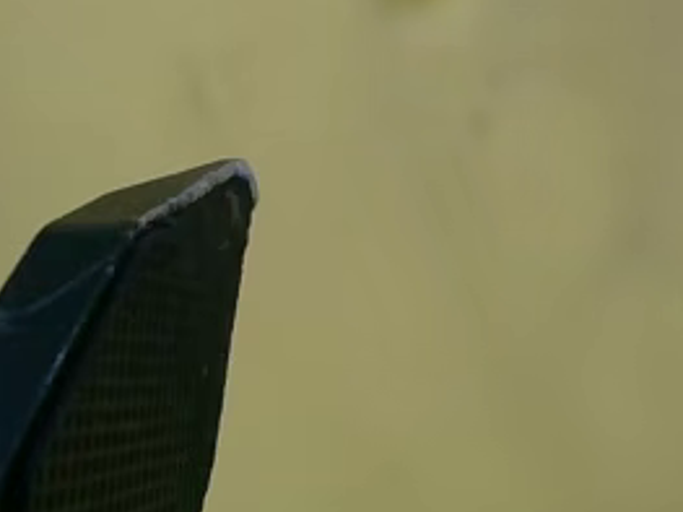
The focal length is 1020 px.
Along the camera's viewing axis, the spot at pixel [676, 219] is 15.5 cm out.
Of the spot at pixel [110, 409] and the spot at pixel [216, 107], the one sitting further away is the spot at pixel [216, 107].
From the lens, the spot at pixel [229, 180] is about 10.1 cm away.
Of the spot at pixel [505, 287] and the spot at pixel [125, 383], the lower depth value goes to the spot at pixel [125, 383].
